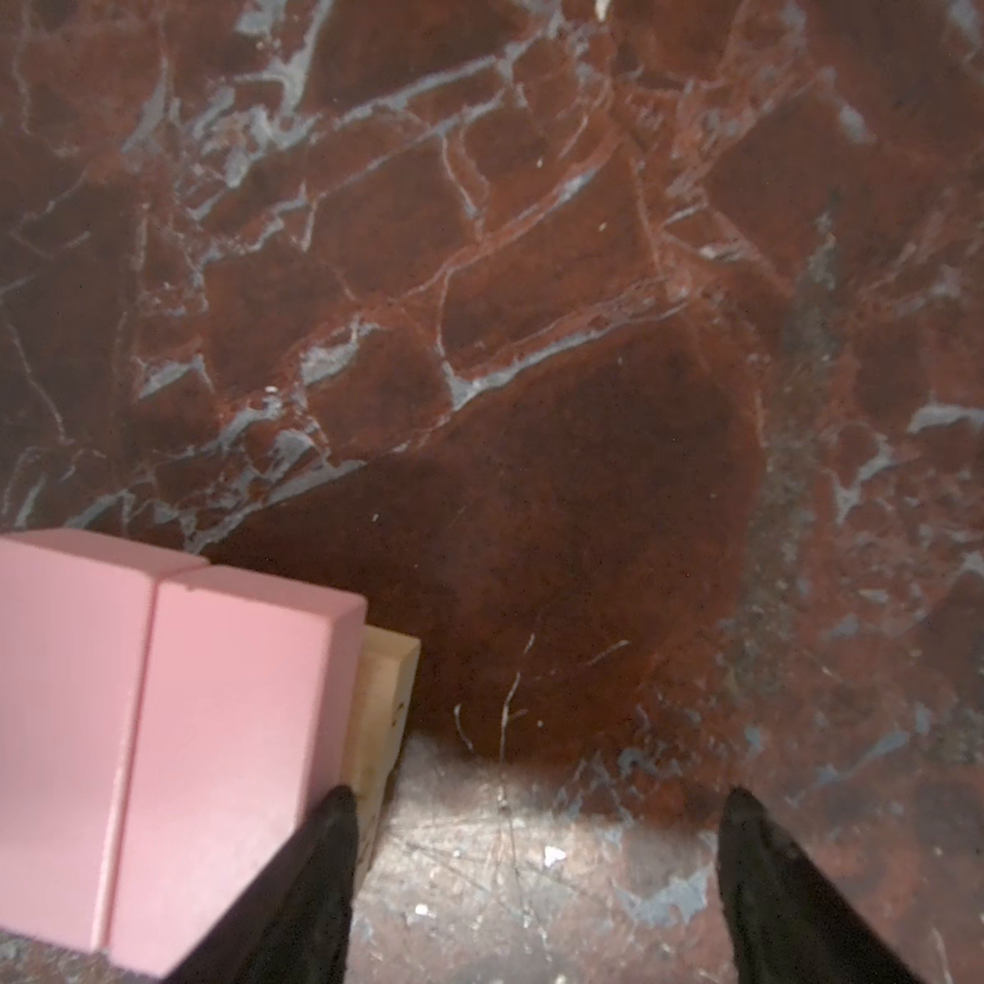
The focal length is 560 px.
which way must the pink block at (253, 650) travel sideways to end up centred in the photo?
right
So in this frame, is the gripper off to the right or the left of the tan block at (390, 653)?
right
